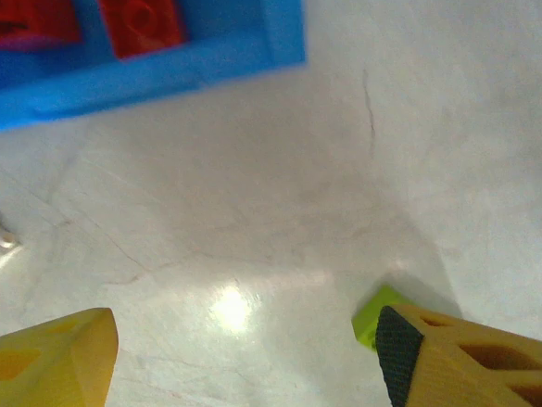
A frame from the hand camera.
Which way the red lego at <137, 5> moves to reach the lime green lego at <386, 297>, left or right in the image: right.
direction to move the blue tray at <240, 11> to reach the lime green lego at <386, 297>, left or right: right
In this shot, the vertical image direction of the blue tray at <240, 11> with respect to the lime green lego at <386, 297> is up.
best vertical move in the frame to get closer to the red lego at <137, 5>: up
